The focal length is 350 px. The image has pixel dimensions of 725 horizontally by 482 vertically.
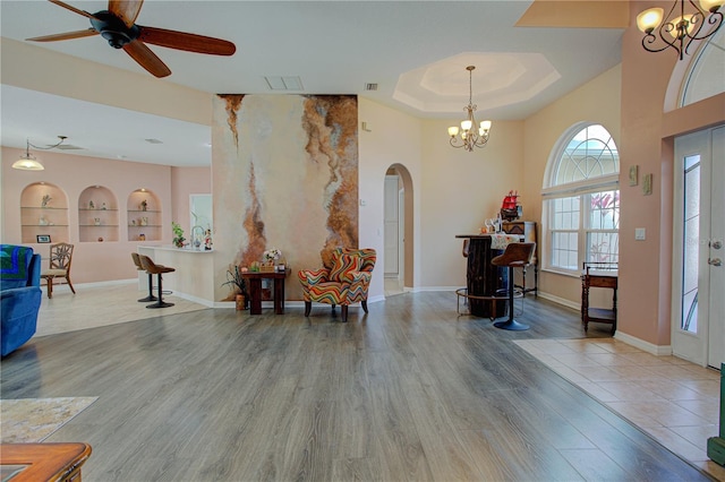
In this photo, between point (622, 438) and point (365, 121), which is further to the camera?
point (365, 121)

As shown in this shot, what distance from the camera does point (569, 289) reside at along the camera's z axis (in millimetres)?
5512

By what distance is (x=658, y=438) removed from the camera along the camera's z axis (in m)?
2.03

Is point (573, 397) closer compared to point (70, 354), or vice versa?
point (573, 397)

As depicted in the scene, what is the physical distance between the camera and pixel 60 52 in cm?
411

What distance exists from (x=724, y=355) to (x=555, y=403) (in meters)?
1.68

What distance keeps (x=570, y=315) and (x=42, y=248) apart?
32.2 feet

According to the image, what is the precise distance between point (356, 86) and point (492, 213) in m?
3.60

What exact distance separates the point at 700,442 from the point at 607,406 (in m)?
0.47

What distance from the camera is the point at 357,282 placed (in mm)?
4758

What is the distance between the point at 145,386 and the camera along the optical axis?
279 cm

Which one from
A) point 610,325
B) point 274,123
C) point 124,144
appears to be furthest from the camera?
point 124,144

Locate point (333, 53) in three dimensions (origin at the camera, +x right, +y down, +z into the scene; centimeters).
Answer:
(-34, -223, 412)

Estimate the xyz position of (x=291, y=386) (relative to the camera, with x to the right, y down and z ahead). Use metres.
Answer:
(-0.56, 1.15, 2.75)

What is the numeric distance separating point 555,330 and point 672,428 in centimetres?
209

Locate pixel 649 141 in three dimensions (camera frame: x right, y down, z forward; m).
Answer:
(2.82, -0.97, 3.41)

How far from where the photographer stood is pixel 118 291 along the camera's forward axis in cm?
711

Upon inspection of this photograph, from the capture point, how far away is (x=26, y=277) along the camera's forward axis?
12.7 ft

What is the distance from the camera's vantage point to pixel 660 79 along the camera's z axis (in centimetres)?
327

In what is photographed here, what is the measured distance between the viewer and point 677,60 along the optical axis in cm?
310

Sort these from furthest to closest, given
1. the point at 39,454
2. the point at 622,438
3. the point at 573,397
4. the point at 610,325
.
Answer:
the point at 610,325 > the point at 573,397 > the point at 622,438 > the point at 39,454

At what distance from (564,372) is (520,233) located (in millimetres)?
3465

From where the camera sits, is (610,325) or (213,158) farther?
(213,158)
